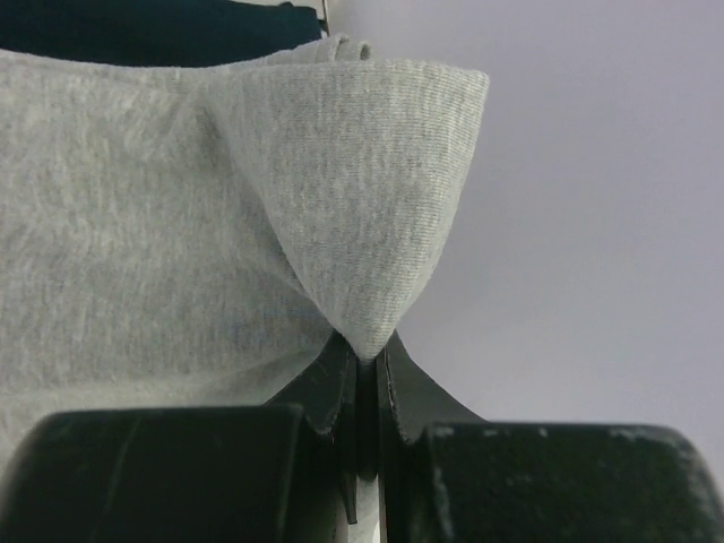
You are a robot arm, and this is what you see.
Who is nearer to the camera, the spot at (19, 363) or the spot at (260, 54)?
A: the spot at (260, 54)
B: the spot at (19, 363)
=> B
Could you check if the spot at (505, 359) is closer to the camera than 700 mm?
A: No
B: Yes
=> B
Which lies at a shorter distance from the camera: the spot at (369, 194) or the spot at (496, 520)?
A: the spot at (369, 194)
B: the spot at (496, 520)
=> B
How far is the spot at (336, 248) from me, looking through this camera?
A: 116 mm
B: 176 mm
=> A
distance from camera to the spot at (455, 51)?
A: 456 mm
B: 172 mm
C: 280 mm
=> C
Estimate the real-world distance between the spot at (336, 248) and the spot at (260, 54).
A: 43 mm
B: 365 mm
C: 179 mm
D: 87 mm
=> C
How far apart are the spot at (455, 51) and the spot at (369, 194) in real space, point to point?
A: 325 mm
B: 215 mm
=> B
